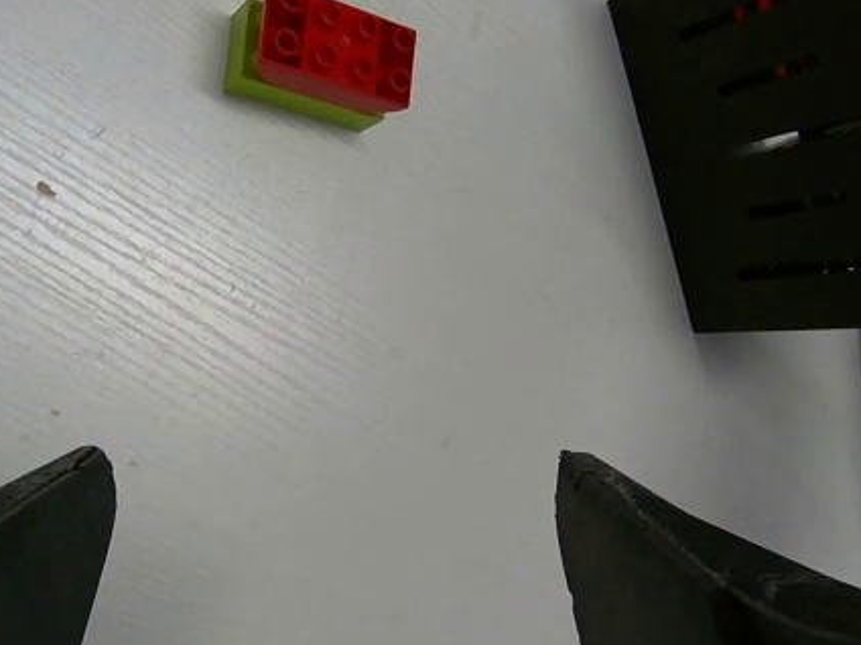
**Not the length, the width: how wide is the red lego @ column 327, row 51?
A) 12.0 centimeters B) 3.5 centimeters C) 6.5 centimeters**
B) 3.5 centimeters

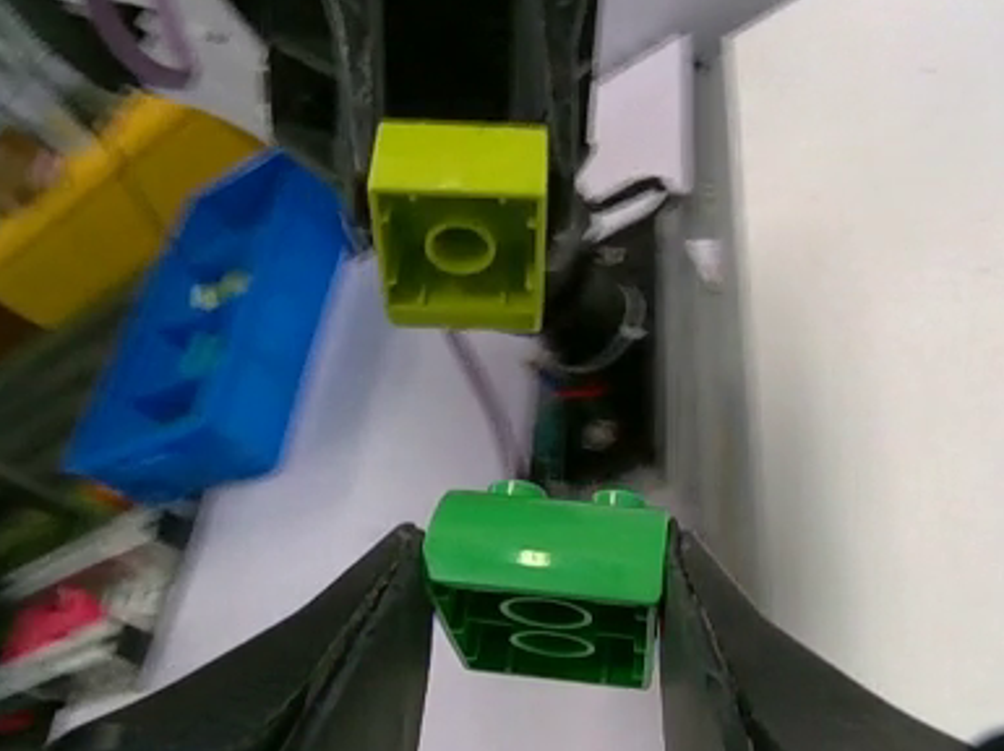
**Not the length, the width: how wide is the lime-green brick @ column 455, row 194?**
3.2 centimeters

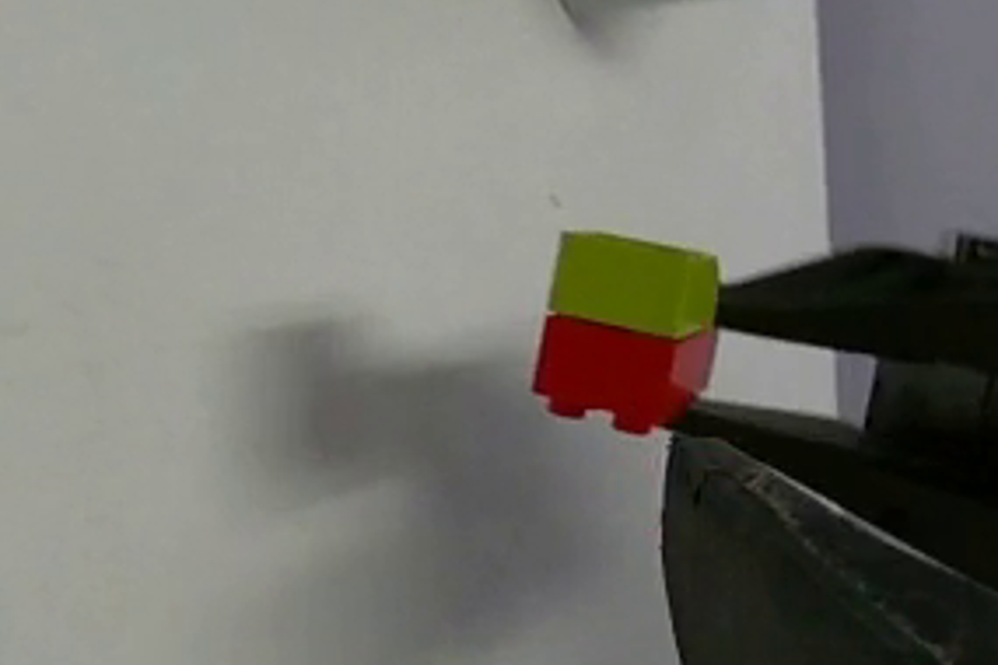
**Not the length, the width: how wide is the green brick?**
2.1 centimeters

